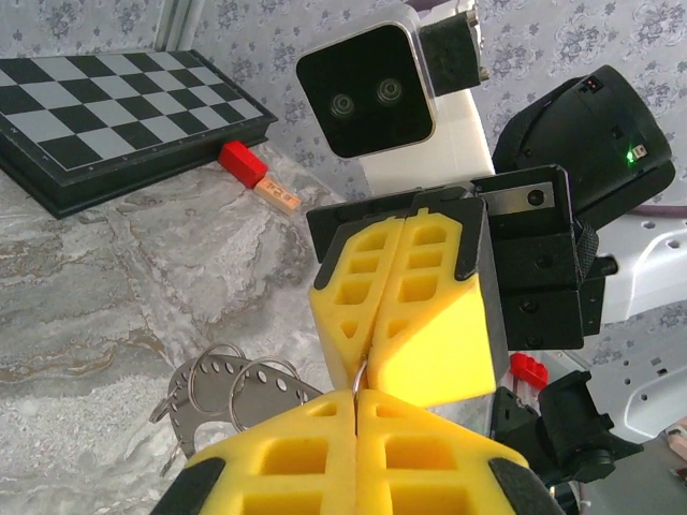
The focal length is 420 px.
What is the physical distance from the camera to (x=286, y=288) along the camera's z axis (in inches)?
19.38

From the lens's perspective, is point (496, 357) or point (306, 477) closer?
point (306, 477)

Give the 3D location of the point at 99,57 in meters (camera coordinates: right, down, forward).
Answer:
(-0.314, -0.252, 0.523)

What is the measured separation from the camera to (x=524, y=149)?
0.691 feet

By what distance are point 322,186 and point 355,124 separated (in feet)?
1.74

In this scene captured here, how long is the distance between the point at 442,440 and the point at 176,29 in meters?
0.82

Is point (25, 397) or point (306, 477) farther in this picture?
point (25, 397)

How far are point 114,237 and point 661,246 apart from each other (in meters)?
0.45

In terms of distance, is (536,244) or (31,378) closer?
(536,244)

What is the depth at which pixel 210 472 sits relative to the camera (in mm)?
61

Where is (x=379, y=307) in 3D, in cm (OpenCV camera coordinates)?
(0.8, 1.3, 11.1)

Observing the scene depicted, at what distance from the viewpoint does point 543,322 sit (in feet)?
0.51

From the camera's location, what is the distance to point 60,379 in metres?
0.31

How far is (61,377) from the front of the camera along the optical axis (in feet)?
1.03

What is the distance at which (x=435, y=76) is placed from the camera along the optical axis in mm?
143

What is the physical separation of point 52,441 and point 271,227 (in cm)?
32.5

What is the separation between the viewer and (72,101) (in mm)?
450
